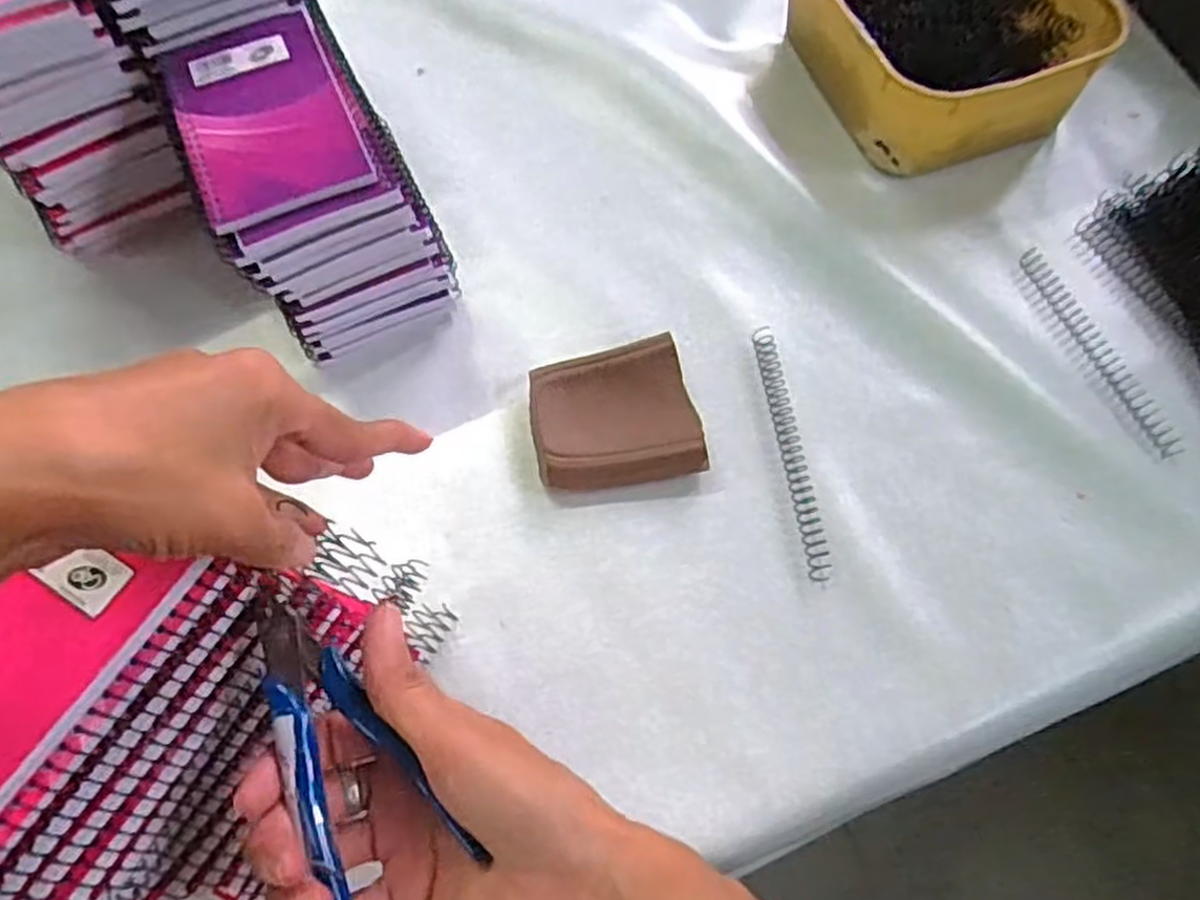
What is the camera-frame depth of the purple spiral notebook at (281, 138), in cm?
39.3
